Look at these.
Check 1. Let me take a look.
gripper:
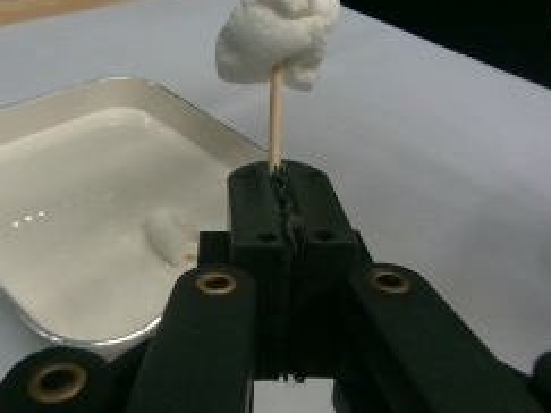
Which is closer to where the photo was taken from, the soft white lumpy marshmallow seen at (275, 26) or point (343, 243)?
point (343, 243)

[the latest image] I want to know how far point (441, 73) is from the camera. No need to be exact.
0.46 m

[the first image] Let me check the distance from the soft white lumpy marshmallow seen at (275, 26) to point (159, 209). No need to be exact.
0.13 m

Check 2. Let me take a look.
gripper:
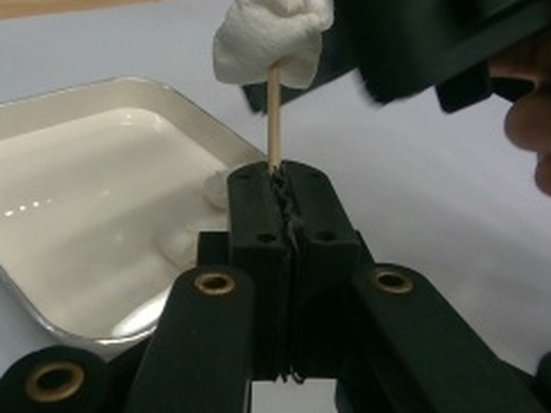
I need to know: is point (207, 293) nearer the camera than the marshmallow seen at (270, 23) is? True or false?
true

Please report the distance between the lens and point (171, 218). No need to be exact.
0.24 m

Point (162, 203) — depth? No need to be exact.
0.25 m

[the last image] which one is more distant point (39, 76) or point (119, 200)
point (39, 76)

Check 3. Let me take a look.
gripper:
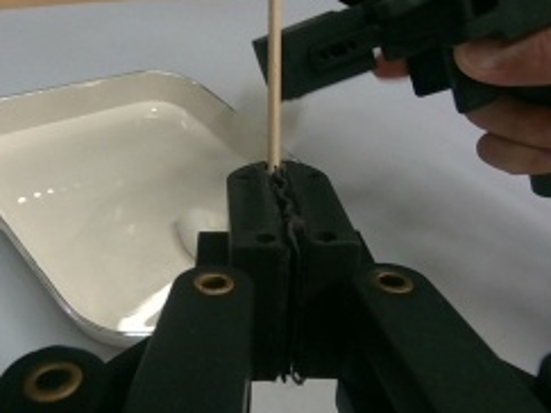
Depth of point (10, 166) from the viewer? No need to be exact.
0.22 m

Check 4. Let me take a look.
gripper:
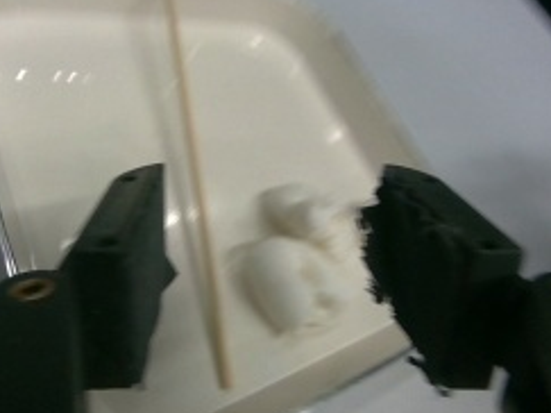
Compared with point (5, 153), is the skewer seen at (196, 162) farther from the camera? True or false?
true

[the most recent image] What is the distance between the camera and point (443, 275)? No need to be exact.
0.08 m

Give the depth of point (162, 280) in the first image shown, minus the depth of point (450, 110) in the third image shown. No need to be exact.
-0.23 m

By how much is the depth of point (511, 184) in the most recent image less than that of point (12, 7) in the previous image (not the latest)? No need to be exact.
0.10 m

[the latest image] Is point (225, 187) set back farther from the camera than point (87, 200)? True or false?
true

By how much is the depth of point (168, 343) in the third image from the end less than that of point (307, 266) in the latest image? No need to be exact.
0.09 m

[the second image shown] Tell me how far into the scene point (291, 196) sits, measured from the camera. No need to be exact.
0.10 m

